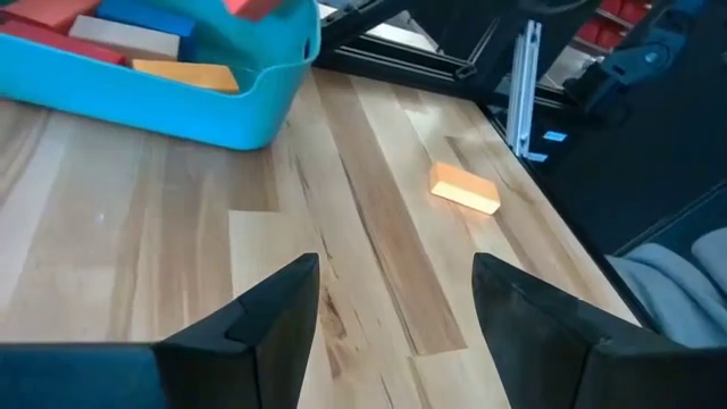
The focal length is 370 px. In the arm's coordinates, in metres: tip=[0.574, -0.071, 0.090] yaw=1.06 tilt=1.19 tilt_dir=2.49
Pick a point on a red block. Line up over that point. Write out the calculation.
Red block: pixel (26, 28)
Going straight down, the gripper lands at: (317, 391)
Error right in the image ≈ -0.204 m
Error up in the image ≈ 0.162 m
Image right, in the arm's axes = (cos(yaw), sin(yaw)) = (cos(1.06), sin(1.06)) = (0.489, 0.872)
Image up, in the arm's axes = (-sin(yaw), cos(yaw)) = (-0.872, 0.489)
Move = error right × image right + error up × image up = -0.204 × (0.489, 0.872) + 0.162 × (-0.872, 0.489) = (-0.241, -0.099) m
New position = tip + move = (0.574, -0.071) + (-0.241, -0.099) = (0.333, -0.170) m
Distance to move = √((-0.241)² + (-0.099)²) = 0.261 m
Lined up before the move (within 0.02 m)? 0.261 ≥ 0.02, so no
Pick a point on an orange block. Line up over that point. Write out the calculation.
Orange block: pixel (460, 186)
Going straight down, the gripper lands at: (317, 391)
Error right in the image ≈ 0.103 m
Error up in the image ≈ 0.172 m
Image right, in the arm's axes = (cos(yaw), sin(yaw)) = (cos(1.06), sin(1.06)) = (0.489, 0.872)
Image up, in the arm's axes = (-sin(yaw), cos(yaw)) = (-0.872, 0.489)
Move = error right × image right + error up × image up = 0.103 × (0.489, 0.872) + 0.172 × (-0.872, 0.489) = (-0.100, 0.174) m
New position = tip + move = (0.574, -0.071) + (-0.100, 0.174) = (0.474, 0.103) m
Distance to move = √((-0.100)² + 0.174²) = 0.201 m
Lined up before the move (within 0.02 m)? 0.201 ≥ 0.02, so no
